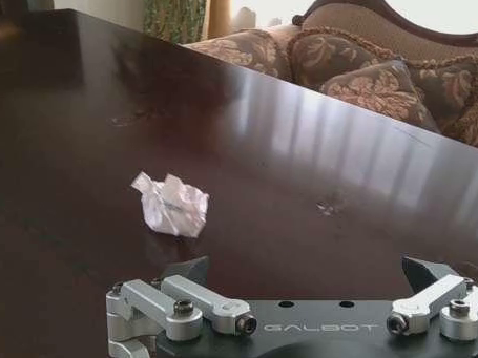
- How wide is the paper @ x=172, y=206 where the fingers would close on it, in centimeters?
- ~4.4 centimeters
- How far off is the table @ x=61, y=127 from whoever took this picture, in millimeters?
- ~373 millimeters
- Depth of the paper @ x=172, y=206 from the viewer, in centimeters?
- ~26.6 centimeters
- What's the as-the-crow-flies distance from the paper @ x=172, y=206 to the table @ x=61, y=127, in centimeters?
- ~18.1 centimeters
